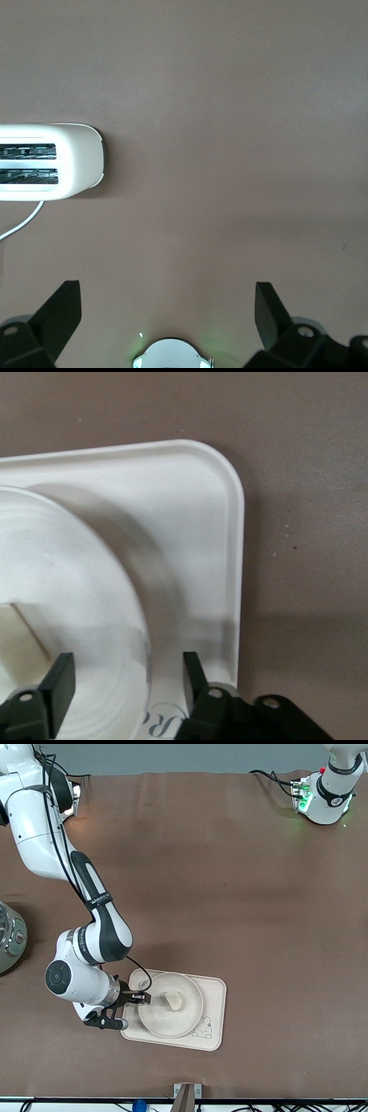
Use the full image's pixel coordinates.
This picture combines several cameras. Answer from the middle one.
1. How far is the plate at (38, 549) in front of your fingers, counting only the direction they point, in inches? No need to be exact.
2 in
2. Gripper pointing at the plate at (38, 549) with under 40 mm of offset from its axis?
nope
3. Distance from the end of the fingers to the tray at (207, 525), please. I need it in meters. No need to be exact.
0.09 m
